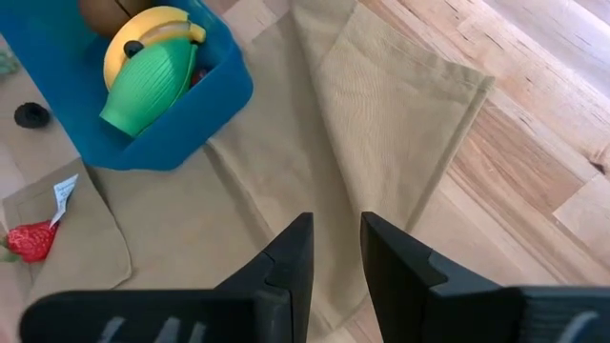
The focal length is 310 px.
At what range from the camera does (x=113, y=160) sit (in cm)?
20.0

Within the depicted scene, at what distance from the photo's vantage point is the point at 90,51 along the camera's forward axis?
0.29 m

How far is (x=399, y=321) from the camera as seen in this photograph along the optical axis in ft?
0.23

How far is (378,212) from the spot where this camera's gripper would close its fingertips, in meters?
0.13

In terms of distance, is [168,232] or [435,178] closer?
[435,178]

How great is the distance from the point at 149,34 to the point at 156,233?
0.538ft

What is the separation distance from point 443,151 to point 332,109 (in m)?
0.09

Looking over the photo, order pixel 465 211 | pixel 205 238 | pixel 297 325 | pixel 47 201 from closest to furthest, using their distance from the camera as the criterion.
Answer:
pixel 297 325, pixel 465 211, pixel 205 238, pixel 47 201

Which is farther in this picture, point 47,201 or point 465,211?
point 47,201

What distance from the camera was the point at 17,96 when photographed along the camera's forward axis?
29.8 cm

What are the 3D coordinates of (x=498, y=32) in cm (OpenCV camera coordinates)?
(15.0, -11.2, 24.5)

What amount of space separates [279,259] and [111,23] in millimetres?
288

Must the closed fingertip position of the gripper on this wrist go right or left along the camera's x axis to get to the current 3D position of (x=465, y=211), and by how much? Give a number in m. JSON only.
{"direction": "right", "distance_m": 0.103}

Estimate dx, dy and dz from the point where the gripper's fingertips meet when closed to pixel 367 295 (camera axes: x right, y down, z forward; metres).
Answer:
(0.032, 0.074, 0.121)

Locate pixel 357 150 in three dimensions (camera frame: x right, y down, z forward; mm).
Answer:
(35, -17, 233)

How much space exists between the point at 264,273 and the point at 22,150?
0.35 m

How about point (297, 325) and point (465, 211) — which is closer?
point (297, 325)

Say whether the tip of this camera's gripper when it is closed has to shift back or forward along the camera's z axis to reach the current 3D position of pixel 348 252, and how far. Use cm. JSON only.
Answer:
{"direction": "forward", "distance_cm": 12.3}

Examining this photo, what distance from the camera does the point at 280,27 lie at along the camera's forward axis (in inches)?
10.70

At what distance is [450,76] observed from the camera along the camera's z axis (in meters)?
0.24

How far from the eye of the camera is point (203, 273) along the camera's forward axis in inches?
9.62

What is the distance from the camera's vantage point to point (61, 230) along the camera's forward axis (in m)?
0.26

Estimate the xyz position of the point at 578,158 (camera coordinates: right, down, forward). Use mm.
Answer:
(193, -10, 221)

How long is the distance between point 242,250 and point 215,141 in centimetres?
9.3

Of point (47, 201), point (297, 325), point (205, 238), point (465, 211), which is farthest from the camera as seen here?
point (47, 201)

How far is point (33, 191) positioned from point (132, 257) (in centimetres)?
12.2

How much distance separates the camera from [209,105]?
0.22 m
